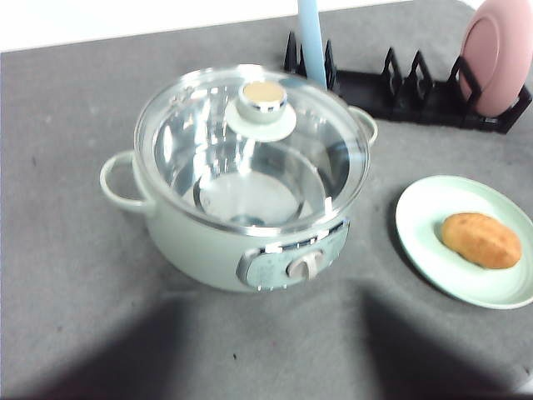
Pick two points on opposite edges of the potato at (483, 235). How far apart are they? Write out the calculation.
True size ~ 6.0 cm
Opposite edges: (471, 261), (492, 218)
Size in the image = sqrt((492 - 471)**2 + (261 - 218)**2) = 48 px
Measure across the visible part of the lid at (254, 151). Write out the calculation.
True size ~ 23.7 cm
Opposite edges: (139, 119), (361, 181)
Size in the image = sqrt((361 - 139)**2 + (181 - 119)**2) = 230 px
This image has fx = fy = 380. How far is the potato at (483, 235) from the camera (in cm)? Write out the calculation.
Distance from the camera = focal length * true size / size in the image = 380 * 6.0 / 48 = 47.5 cm
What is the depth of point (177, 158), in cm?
44.2
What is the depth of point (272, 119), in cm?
35.4
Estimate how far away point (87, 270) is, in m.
0.43
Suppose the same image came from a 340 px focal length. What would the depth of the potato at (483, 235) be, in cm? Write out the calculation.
Distance from the camera = focal length * true size / size in the image = 340 * 6.0 / 48 = 42.5 cm
